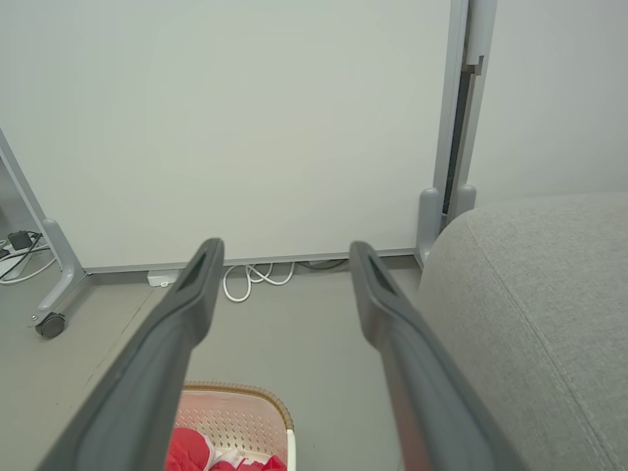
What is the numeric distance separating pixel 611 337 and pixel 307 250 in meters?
0.629

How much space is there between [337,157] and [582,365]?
547 mm

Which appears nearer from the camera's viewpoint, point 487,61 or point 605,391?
point 605,391

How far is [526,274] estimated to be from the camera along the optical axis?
321 mm

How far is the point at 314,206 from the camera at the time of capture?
0.756 metres

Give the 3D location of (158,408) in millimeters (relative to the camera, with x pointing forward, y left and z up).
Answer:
(59, 30, -34)

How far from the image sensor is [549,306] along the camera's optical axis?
0.283 m

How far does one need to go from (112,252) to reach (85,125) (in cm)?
34.3

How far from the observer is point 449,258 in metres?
0.421

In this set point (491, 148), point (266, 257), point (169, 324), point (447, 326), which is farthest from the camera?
point (266, 257)

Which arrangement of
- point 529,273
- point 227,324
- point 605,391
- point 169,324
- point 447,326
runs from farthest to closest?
point 227,324, point 447,326, point 529,273, point 605,391, point 169,324

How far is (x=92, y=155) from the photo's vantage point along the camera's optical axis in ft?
2.236

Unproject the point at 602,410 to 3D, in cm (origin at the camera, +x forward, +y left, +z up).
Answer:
(21.0, -18.7, -11.4)

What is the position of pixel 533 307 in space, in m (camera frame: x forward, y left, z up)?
(0.290, -0.192, -0.063)

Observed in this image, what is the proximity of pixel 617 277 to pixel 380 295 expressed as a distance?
0.318m

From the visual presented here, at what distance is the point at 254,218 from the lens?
30.41 inches

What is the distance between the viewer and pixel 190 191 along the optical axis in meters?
0.732

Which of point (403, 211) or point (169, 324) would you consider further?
point (403, 211)

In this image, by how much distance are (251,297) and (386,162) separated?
18.46 inches

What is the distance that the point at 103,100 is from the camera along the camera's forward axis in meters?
0.619

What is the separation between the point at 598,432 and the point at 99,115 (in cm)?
85.9

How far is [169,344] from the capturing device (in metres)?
0.068
